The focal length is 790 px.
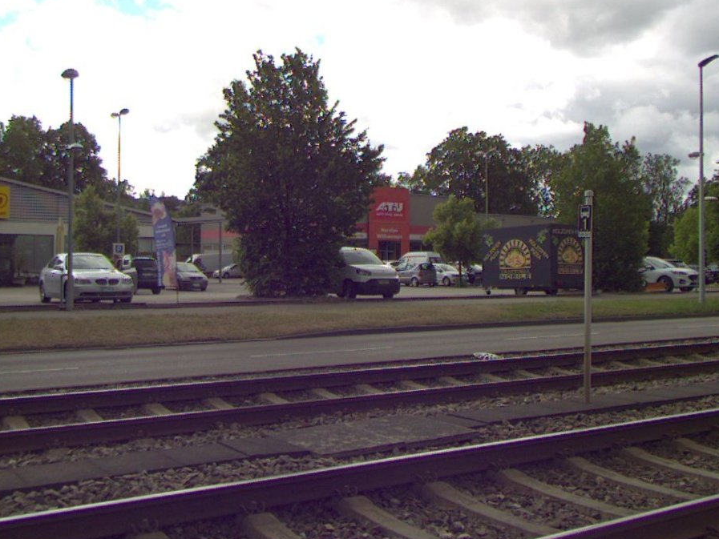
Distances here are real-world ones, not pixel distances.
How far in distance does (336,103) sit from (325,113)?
1465 mm

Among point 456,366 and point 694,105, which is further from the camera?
point 694,105

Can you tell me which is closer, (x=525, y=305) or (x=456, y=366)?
(x=456, y=366)

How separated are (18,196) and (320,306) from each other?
33.1 m

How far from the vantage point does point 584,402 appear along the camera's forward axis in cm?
759

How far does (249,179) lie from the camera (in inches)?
1003

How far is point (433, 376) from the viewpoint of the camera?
9.69m

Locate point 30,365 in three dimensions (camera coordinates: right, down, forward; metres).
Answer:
(-4.54, 1.29, 10.46)

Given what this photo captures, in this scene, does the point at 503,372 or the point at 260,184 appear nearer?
the point at 503,372

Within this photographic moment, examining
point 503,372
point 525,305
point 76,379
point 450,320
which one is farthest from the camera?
point 525,305

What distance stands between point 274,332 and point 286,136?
12721 mm

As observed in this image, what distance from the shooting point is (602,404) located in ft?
24.8

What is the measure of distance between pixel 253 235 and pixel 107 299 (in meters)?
6.74

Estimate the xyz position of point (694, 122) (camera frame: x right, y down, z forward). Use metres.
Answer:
(11.41, -4.89, 28.78)

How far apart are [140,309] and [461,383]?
11.1 meters

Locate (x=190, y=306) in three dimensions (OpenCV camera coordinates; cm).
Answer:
(-413, 86, 1888)

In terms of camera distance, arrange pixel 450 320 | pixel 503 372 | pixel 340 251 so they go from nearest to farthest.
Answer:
1. pixel 503 372
2. pixel 450 320
3. pixel 340 251

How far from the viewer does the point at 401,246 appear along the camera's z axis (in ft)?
223

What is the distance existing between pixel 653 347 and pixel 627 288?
65.4ft

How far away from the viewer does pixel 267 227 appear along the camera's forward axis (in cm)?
2503

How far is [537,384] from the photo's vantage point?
8759 mm

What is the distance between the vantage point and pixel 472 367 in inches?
409

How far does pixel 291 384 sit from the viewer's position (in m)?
8.77
